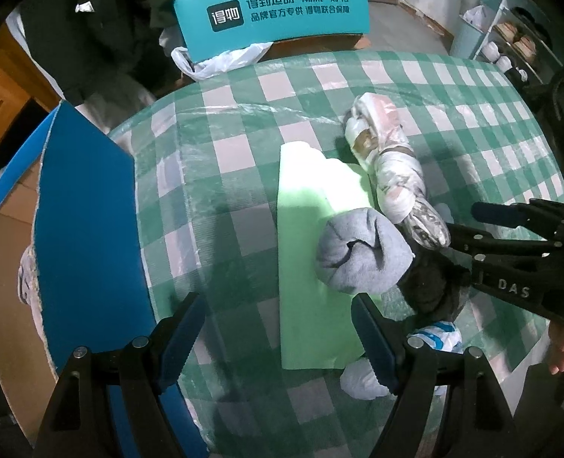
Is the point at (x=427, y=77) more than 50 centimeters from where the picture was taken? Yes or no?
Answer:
no
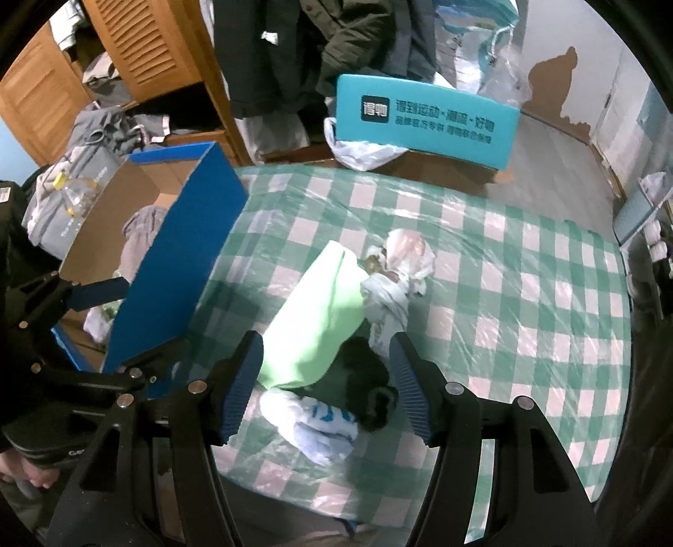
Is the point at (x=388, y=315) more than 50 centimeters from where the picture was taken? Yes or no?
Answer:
no
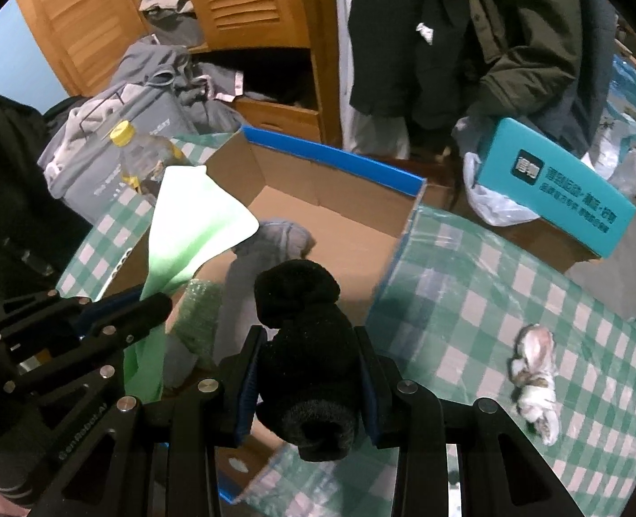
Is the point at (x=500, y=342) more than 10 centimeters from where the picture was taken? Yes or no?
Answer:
yes
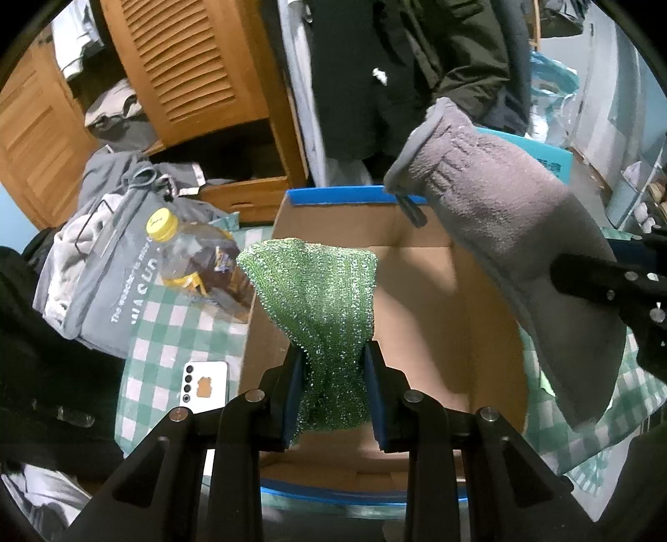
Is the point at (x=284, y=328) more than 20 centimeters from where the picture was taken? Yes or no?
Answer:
no
